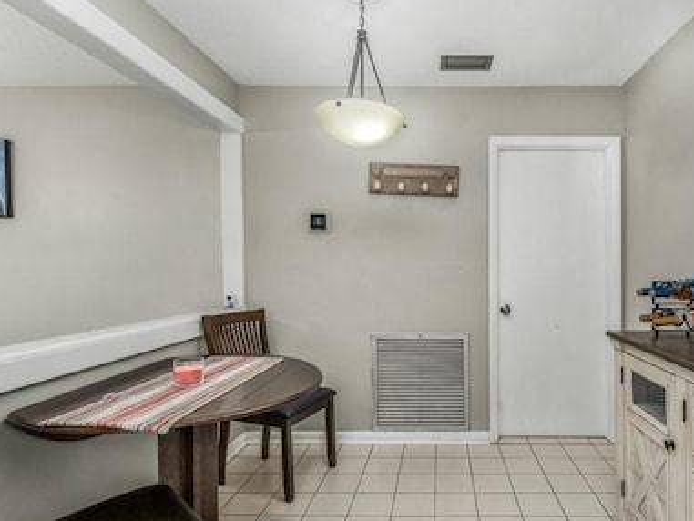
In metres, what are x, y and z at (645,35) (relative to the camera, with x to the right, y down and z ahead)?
(1.70, -1.28, 2.06)

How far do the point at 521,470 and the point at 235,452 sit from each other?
1.93m

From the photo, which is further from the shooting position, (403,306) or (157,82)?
(403,306)

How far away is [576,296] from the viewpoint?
2.65m

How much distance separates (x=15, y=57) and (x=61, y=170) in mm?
494

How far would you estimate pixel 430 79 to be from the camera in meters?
2.77

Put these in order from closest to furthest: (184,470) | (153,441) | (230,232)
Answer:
(184,470) < (153,441) < (230,232)

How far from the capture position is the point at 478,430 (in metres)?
2.73

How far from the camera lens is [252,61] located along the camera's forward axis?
9.21ft

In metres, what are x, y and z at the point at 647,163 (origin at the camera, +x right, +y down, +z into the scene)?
(1.93, -0.62, 2.28)

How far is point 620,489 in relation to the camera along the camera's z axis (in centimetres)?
161

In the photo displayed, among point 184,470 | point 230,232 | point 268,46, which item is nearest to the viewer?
point 184,470

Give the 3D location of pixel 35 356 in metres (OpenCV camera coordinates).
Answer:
(-1.05, 0.35, 1.69)

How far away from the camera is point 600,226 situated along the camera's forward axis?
2624 millimetres

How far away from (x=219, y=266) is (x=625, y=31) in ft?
9.52

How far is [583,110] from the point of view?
8.77 ft

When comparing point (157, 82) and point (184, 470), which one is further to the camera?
point (157, 82)

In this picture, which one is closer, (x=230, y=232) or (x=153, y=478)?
(x=153, y=478)

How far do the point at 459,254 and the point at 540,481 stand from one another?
154 centimetres

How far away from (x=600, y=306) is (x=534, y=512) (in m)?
1.49

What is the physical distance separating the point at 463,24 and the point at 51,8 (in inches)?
68.6

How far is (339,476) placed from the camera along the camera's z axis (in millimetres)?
2474

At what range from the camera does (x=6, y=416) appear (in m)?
1.61
